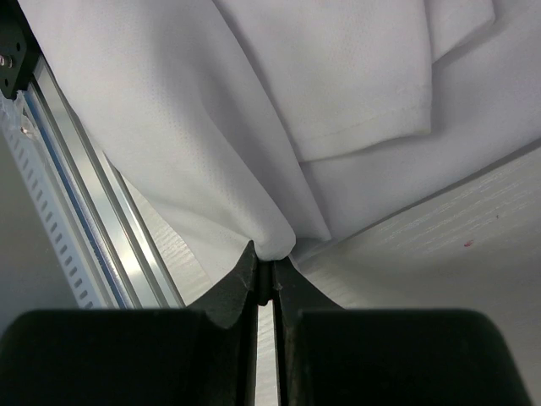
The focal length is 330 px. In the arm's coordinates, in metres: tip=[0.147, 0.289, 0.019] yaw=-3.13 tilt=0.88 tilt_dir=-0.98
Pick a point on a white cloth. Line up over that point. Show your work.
White cloth: at (201, 96)
Spot straight below the gripper: (280, 242)
Offset right in the image ≈ -0.019 m
Offset up in the image ≈ 0.066 m
Image right, in the arm's axes = (cos(yaw), sin(yaw)) = (cos(-3.13), sin(-3.13)) = (-1.000, -0.012)
Image up, in the arm's axes = (-sin(yaw), cos(yaw)) = (0.012, -1.000)
Move = offset right × image right + offset up × image up = -0.019 × (-1.000, -0.012) + 0.066 × (0.012, -1.000) = (0.020, -0.066) m
Target = tip + move = (0.147, 0.289) + (0.020, -0.066) = (0.167, 0.223) m
Distance to move = √(0.020² + (-0.066)²) = 0.069 m
Lined up already (within 0.02 m)? 0.069 ≥ 0.02, so no
